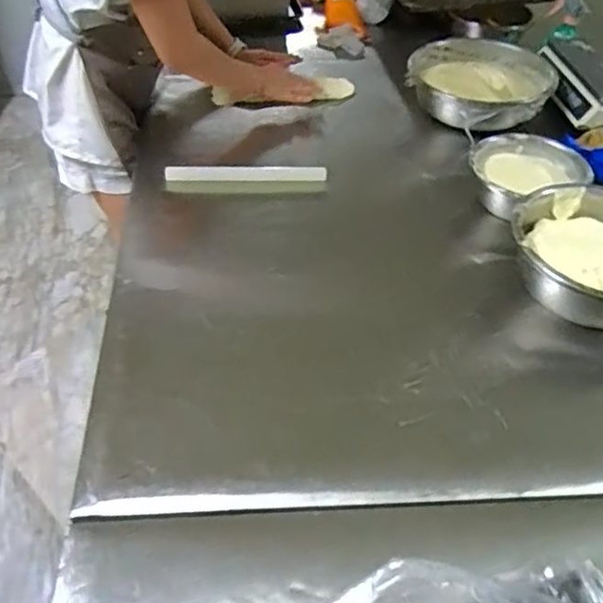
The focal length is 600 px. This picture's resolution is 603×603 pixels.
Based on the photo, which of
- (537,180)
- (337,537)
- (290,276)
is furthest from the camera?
(537,180)

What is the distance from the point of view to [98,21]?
108.3 centimetres

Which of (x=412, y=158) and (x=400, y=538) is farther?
(x=412, y=158)

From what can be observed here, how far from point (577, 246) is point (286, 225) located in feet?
1.544

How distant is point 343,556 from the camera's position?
681 mm

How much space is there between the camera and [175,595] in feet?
2.102

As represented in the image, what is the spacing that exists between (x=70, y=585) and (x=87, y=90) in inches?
34.72

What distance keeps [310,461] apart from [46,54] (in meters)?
0.952

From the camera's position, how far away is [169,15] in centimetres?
109.6

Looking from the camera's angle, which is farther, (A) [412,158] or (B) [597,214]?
(A) [412,158]

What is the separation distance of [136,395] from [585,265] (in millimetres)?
672

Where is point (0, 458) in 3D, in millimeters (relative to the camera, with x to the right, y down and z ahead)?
(-774, 398, 1549)

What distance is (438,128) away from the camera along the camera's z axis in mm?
1340

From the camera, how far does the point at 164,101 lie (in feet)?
4.330

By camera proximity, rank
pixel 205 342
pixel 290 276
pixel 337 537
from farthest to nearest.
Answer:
pixel 290 276 > pixel 205 342 > pixel 337 537

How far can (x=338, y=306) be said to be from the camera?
905mm

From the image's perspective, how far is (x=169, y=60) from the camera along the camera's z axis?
1.244 meters

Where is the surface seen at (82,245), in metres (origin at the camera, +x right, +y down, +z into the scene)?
(-0.801, -0.209, 2.135)

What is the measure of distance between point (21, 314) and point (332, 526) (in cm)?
155.1

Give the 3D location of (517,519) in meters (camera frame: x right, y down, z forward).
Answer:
(0.239, 0.239, 0.722)

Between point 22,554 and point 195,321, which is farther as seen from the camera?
point 22,554

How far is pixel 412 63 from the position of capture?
1.332 meters

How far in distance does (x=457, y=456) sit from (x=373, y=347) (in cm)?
17.3
